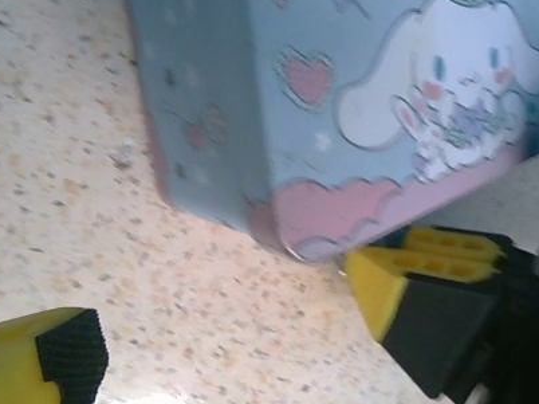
- the tin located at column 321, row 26 left/right from fingers: left: 9 millimetres
- remaining TCP advance to the tin: 68 millimetres
- wrist image vertical delta from the gripper axis to the tin: up: 39 millimetres
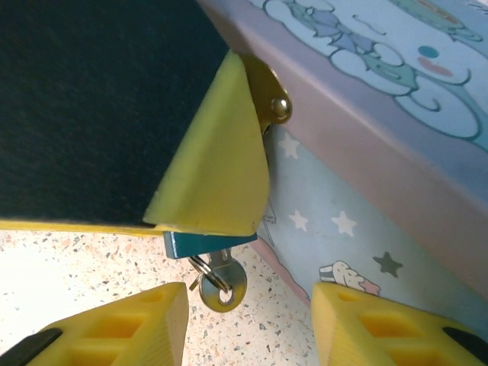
- the silver key located at column 223, row 286 left/right from fingers: left: 7 millimetres
- wrist image vertical delta from the gripper axis to the silver key located at column 223, row 286: up: 13 millimetres
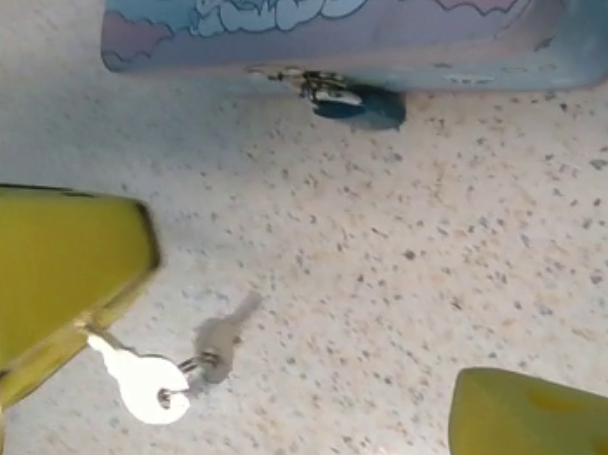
- the key located at column 146, row 386 left/right from fingers: left: 15 millimetres
